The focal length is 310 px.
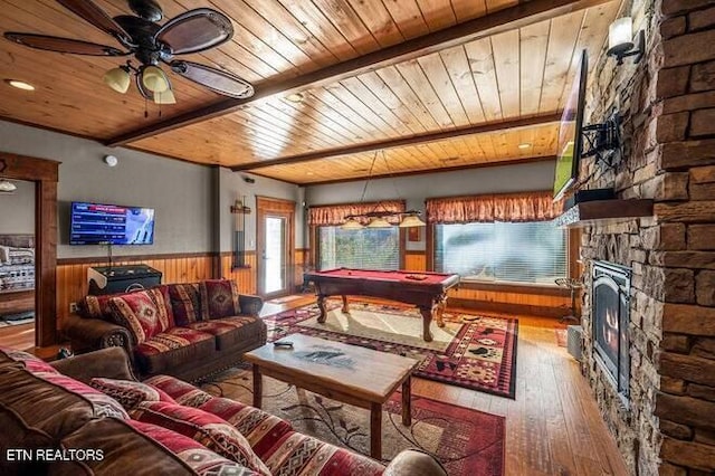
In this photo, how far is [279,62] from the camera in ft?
7.80

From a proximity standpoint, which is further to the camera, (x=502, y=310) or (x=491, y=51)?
(x=502, y=310)

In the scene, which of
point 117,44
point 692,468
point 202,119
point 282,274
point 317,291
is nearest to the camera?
point 692,468

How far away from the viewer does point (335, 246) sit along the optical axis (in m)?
7.53

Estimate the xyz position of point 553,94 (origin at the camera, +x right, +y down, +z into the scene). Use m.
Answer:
(1.87, -1.37, 2.92)

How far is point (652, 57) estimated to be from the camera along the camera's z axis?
1479 mm

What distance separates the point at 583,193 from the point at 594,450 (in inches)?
64.7

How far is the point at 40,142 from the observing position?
3.79 metres

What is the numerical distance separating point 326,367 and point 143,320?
5.93 ft

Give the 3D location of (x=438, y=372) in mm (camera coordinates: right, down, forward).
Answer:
(806, 1340, 3041)

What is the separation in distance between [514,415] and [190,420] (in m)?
2.32

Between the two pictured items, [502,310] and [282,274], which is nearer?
[502,310]

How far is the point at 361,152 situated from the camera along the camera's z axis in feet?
15.3

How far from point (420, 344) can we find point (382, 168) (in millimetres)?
3543

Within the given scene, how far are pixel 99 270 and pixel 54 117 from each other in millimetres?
1921

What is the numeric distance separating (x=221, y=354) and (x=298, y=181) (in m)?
5.19

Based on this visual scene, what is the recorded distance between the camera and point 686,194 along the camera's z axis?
1345 mm

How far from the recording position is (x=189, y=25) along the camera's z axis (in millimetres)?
1501

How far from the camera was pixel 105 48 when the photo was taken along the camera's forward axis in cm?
173

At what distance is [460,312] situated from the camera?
554 cm

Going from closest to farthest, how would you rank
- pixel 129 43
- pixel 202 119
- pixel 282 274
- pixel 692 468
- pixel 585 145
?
pixel 692 468
pixel 129 43
pixel 585 145
pixel 202 119
pixel 282 274

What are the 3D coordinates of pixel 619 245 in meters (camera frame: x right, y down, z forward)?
(1.70, 0.05, 1.98)

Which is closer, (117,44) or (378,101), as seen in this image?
(117,44)
